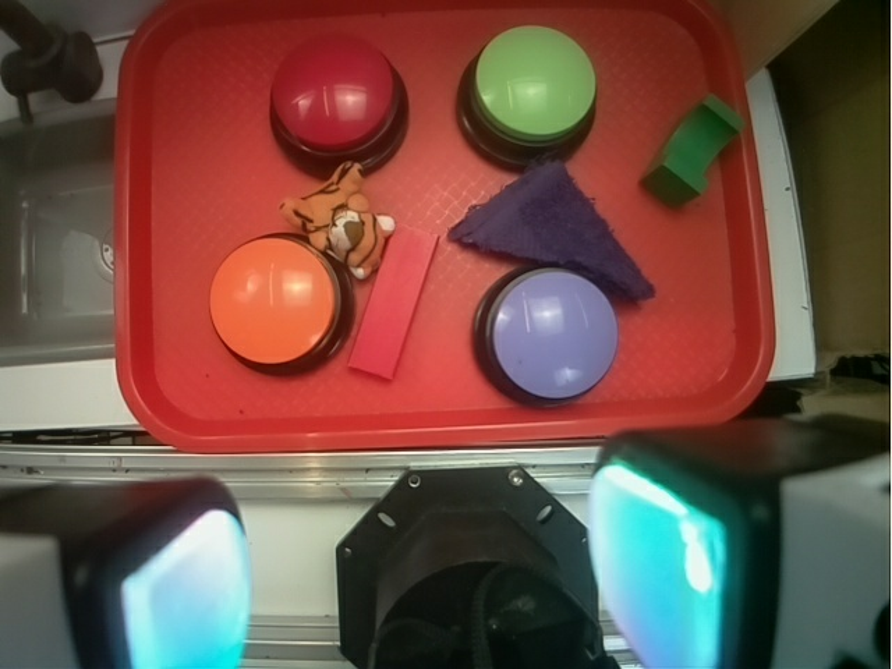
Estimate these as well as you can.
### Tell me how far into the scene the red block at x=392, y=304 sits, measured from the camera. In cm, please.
27.0 cm.

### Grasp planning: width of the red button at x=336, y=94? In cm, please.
Roughly 7.4 cm.

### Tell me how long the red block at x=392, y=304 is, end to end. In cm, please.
Maybe 8.9 cm.

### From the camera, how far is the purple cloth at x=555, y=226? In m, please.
Roughly 0.271 m from the viewpoint.

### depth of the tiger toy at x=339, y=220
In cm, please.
About 25.2 cm from the camera.

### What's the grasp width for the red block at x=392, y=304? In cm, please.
I'd say 2.6 cm.

